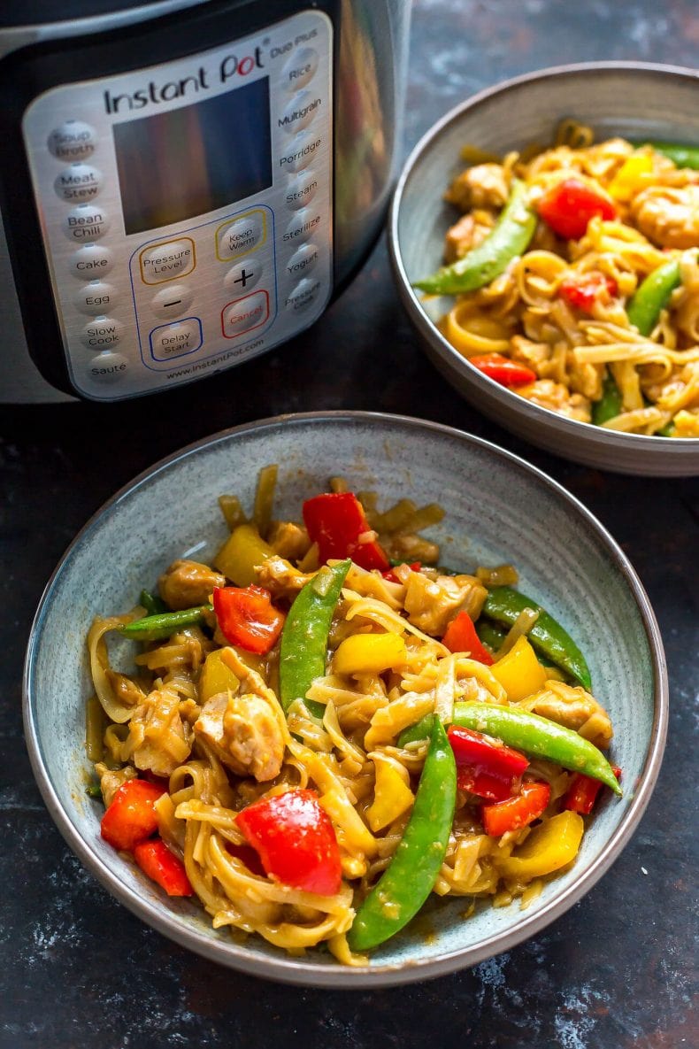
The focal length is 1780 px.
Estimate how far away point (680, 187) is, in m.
0.786
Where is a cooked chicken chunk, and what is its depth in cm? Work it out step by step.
Position in the image: (242, 735)
Edge pixels: (210, 699), (278, 775)
Span in the image = sqrt((278 - 210)^2 + (775 - 699)^2) = 102 px
True span ≈ 3.3 cm
Distance = focal length * true span / span in the image = 1780 * 3.3 / 102 = 57.6 cm
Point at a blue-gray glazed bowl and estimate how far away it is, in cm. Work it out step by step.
Position in the image: (464, 538)
Edge pixels: (29, 643), (658, 648)
Span in the image = sqrt((658 - 29)^2 + (648 - 643)^2) = 629 px
True span ≈ 22.6 cm
Distance = focal length * true span / span in the image = 1780 * 22.6 / 629 = 64.0 cm
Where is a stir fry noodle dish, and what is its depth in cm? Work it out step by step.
Position in the image: (341, 729)
Edge pixels: (95, 696), (618, 771)
Span in the image = sqrt((618 - 95)^2 + (771 - 696)^2) = 528 px
True span ≈ 17.8 cm
Distance = focal length * true span / span in the image = 1780 * 17.8 / 528 = 60.0 cm
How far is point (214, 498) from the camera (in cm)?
66.6
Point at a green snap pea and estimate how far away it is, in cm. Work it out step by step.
Position in the image: (412, 852)
Edge pixels: (370, 948), (443, 728)
Span in the image = sqrt((443 - 370)^2 + (948 - 728)^2) = 232 px
True span ≈ 7.4 cm
Distance = focal length * true span / span in the image = 1780 * 7.4 / 232 = 56.8 cm
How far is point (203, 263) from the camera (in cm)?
62.2
